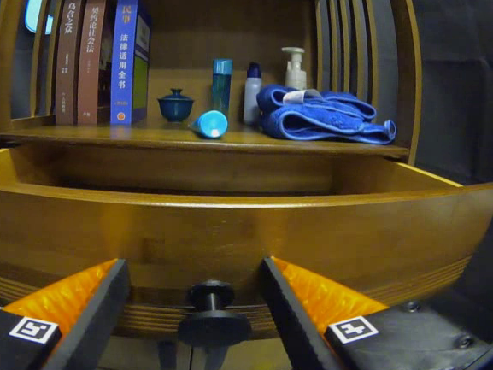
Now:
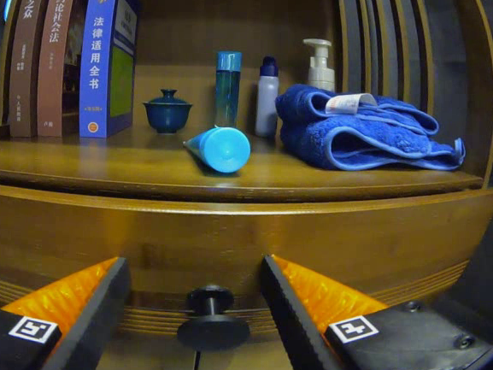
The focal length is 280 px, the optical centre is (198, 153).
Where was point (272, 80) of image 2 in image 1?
[256, 81]
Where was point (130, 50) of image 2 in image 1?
[145, 58]
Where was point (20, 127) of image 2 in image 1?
[65, 116]
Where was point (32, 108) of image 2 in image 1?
[74, 102]
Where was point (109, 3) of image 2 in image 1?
[132, 23]
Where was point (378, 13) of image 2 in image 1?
[343, 24]
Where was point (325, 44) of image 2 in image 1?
[299, 51]
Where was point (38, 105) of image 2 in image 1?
[79, 100]
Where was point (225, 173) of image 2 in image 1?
[214, 138]
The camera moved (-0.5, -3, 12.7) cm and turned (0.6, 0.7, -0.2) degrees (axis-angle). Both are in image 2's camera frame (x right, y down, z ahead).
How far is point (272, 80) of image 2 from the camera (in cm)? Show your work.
Same point in image 1: (256, 81)
Lens distortion: too large to triangulate
Depth: about 39.3 cm
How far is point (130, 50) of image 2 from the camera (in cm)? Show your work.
Same point in image 1: (145, 58)
Lens distortion: too large to triangulate
Depth: about 41.5 cm
